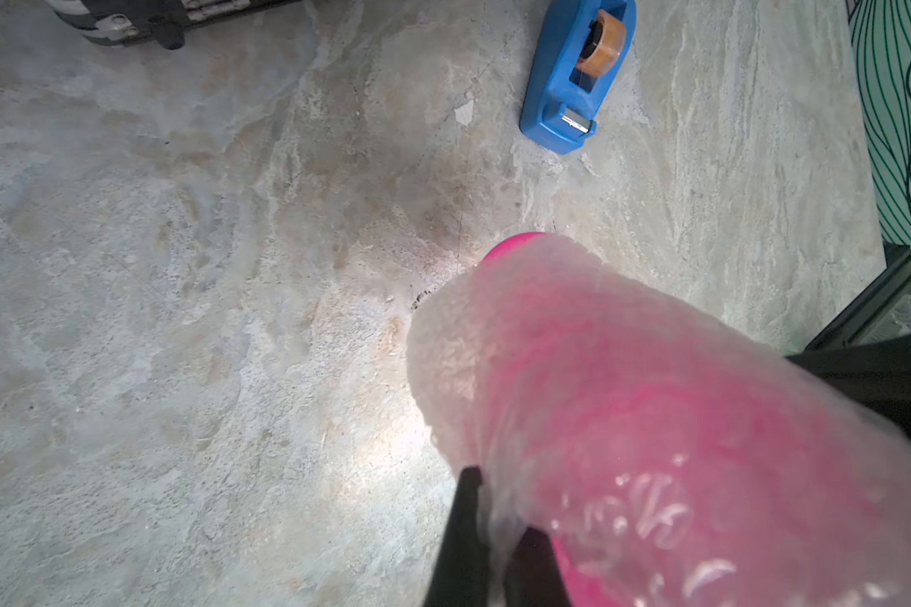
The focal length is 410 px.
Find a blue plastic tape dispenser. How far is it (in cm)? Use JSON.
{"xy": [588, 27], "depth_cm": 30.0}
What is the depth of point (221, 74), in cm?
24.8
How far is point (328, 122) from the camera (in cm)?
27.3
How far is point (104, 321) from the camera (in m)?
0.23
